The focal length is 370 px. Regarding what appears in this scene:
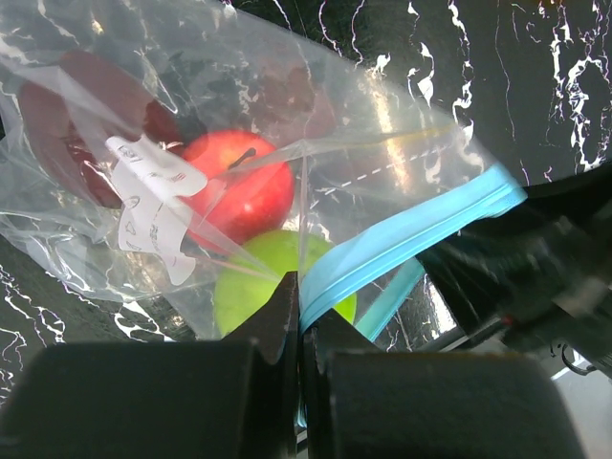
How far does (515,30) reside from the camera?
332 mm

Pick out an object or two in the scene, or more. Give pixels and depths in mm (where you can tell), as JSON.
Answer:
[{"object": "green fruit", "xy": [253, 287]}, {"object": "dark maroon fruit", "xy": [67, 115], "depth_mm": 246}, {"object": "red fruit", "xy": [239, 186], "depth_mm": 270}, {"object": "teal-blue zipper", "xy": [410, 229]}]

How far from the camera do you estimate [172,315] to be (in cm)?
31.0

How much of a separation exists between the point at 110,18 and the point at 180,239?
0.15 m

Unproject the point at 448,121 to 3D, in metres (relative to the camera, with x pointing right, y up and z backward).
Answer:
(0.128, 0.101, -0.337)

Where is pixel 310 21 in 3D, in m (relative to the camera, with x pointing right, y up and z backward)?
(0.002, 0.158, -0.277)

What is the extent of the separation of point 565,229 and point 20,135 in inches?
12.31

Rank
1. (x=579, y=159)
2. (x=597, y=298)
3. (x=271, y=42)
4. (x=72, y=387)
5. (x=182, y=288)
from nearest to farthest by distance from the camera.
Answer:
(x=72, y=387) → (x=597, y=298) → (x=271, y=42) → (x=182, y=288) → (x=579, y=159)

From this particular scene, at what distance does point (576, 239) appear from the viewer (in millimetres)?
145

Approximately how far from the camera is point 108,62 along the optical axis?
247mm

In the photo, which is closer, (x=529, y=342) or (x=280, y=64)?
(x=529, y=342)

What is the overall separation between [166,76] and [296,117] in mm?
99

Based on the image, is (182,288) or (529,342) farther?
(182,288)

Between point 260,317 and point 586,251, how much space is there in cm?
13.0

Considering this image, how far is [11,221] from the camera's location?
252 millimetres

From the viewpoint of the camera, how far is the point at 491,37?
0.33 metres

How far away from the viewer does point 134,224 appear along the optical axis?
273 millimetres

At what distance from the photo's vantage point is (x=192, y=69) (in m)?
0.26
